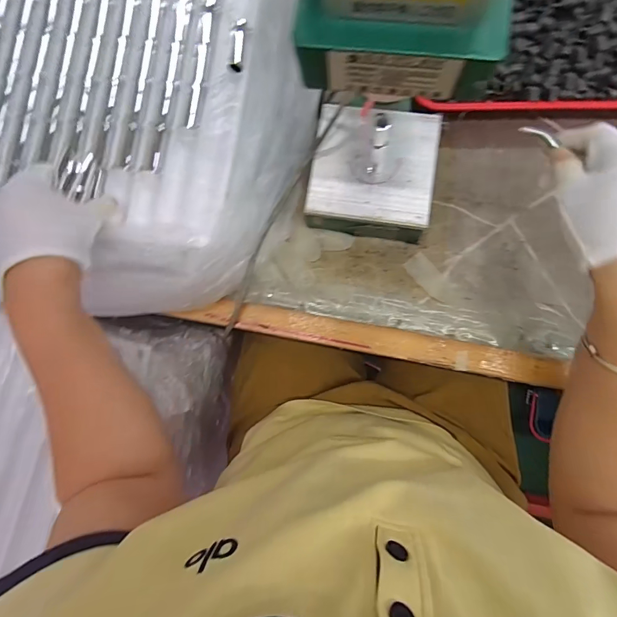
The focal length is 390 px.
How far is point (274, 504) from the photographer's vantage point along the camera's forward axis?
24.6 centimetres

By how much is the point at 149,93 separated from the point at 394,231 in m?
0.29

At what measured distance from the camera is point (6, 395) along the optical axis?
16.44 inches

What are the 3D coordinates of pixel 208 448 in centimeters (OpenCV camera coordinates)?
(-15.5, 21.5, 62.4)

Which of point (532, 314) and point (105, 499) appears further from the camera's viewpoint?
point (532, 314)

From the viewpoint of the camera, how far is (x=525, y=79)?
0.39 metres

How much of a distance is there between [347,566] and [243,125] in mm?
375

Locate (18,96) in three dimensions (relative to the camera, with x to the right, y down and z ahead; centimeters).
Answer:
(-30.6, -22.6, 40.3)

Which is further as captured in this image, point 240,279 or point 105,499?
point 240,279

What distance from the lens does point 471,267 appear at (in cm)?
41.9

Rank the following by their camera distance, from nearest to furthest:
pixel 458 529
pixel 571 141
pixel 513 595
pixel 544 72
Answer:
pixel 513 595 → pixel 458 529 → pixel 571 141 → pixel 544 72

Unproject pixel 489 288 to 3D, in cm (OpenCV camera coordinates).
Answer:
(19.5, -2.4, 41.4)

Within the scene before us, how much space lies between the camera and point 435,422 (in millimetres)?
448

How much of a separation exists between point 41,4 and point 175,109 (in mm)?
208

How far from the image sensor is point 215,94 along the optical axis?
0.39 meters

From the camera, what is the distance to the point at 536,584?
8.06 inches

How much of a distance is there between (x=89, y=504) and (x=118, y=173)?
0.29 m

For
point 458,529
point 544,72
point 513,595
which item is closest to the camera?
point 513,595

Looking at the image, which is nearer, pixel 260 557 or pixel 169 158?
pixel 260 557

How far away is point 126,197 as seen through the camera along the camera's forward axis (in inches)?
15.28

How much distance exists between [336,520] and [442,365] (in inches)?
7.91

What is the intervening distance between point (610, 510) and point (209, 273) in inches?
14.47

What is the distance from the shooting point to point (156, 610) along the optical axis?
0.600 feet
